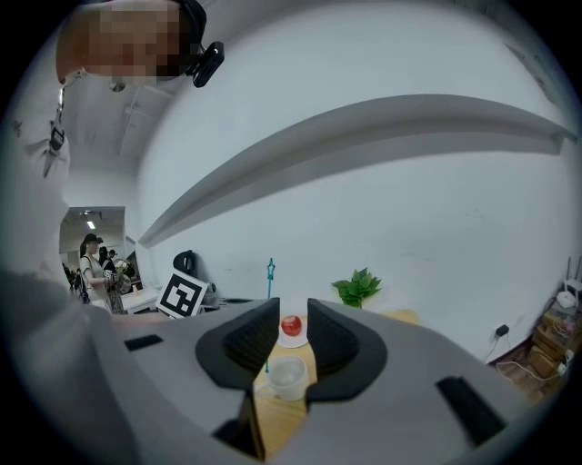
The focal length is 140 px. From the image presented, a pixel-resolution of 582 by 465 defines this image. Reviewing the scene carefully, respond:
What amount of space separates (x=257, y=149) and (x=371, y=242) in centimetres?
57.5

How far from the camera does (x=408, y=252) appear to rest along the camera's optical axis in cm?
42.2

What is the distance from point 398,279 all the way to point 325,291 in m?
0.304

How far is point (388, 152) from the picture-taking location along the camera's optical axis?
425 millimetres

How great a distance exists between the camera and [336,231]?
529 millimetres

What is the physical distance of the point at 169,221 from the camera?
113.3cm

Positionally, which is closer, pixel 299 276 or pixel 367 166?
pixel 367 166

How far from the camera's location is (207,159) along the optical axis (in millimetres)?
581

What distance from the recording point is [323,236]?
0.551 m

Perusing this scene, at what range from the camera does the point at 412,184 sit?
40.2 cm

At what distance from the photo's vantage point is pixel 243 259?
73.4 centimetres

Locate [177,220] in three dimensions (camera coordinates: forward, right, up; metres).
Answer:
(1.063, -1.078, 0.104)

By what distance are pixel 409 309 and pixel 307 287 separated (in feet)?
1.470

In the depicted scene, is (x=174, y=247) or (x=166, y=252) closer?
(x=174, y=247)

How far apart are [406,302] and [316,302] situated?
1.947ft

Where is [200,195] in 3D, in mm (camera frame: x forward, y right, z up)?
(798, -615, 237)

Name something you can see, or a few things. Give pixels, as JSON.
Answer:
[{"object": "stick", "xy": [270, 279]}, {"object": "cup", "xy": [286, 378]}]

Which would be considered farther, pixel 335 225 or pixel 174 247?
pixel 174 247
